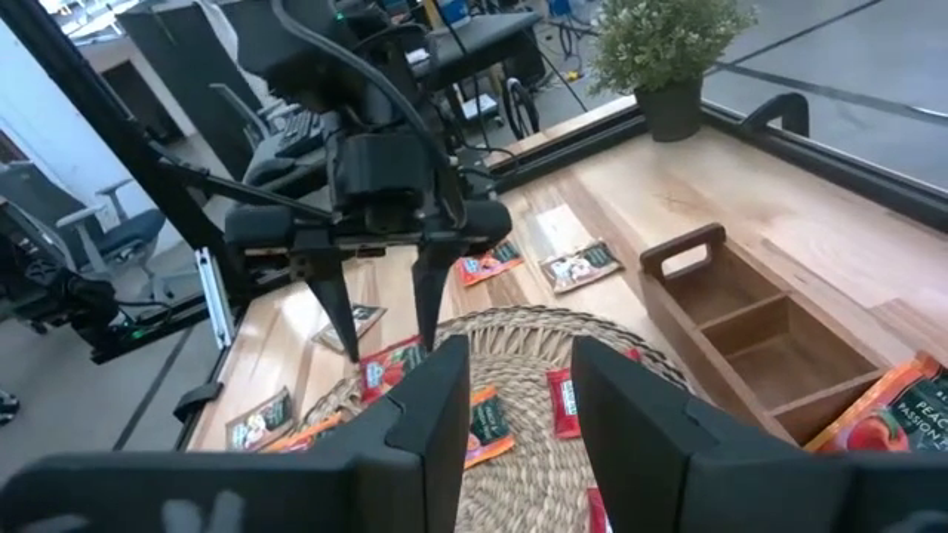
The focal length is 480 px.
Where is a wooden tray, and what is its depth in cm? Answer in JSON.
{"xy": [781, 367], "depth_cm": 32.3}
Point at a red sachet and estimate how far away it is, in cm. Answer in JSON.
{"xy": [557, 376], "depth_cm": 39.2}
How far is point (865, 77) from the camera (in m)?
2.222
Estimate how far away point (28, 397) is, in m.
2.754
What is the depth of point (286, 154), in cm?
108.8
